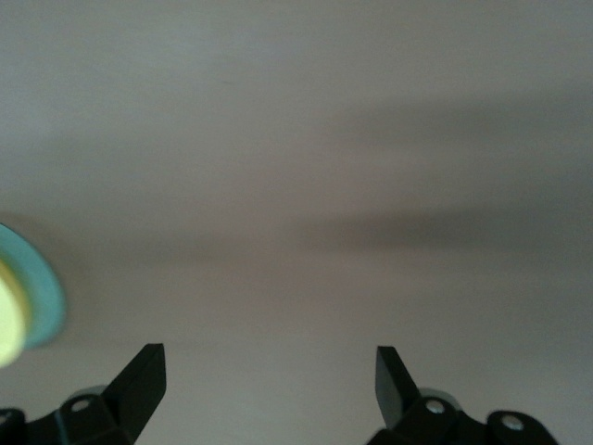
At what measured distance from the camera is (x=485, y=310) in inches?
13.71

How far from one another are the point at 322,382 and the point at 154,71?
361 mm

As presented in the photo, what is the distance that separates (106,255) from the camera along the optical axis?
0.379 metres

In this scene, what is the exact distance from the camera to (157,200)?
34.7 centimetres

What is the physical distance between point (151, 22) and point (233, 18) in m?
0.068

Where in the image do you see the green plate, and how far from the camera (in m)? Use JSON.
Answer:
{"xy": [42, 297], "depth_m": 0.400}

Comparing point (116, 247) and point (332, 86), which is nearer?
point (332, 86)

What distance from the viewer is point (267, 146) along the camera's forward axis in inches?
12.34

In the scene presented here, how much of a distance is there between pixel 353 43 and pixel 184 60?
138mm

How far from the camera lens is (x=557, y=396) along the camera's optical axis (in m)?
0.377

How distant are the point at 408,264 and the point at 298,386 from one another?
19.8cm

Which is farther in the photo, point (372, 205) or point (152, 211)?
point (152, 211)

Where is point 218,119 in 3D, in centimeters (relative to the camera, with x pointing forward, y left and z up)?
(31.0, 7.0, 9.1)

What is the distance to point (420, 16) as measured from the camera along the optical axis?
0.262 meters

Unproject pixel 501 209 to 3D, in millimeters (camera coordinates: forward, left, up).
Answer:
(307, -175, 12)

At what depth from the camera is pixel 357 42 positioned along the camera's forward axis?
274 mm

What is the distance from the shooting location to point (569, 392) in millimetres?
374

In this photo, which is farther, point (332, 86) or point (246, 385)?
point (246, 385)
